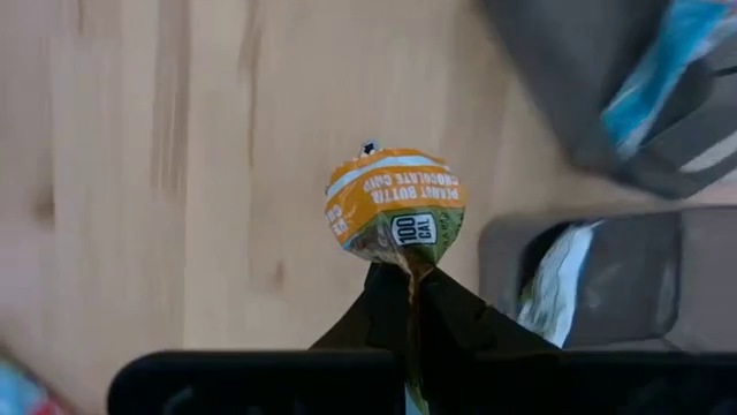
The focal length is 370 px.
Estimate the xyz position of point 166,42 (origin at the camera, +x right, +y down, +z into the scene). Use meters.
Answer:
(-0.143, -0.118, 0.260)

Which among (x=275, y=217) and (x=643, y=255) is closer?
(x=275, y=217)

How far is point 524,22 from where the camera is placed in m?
0.274

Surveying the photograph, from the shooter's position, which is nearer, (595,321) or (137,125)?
(137,125)

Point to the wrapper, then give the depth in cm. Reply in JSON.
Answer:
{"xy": [405, 268], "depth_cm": 9.1}

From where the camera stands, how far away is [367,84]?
27.6cm

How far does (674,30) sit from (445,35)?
0.496 ft

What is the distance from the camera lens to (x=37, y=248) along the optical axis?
275 millimetres

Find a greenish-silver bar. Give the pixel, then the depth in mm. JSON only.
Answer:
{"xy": [553, 287], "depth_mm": 279}

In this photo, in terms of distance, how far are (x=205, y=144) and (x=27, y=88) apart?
12.5 centimetres

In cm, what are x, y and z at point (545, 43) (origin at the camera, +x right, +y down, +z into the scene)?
(13.2, -12.5, 27.8)

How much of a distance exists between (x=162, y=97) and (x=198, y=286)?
0.469 ft

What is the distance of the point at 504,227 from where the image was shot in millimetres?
301

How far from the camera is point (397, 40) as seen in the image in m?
0.272

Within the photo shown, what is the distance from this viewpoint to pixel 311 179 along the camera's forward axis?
283 mm

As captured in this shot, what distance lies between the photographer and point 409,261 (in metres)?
0.089

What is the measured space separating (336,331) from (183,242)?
0.258 meters

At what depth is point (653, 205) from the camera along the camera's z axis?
12.12 inches

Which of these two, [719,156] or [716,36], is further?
[719,156]

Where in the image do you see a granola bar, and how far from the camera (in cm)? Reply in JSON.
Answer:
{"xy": [395, 212], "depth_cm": 8.9}
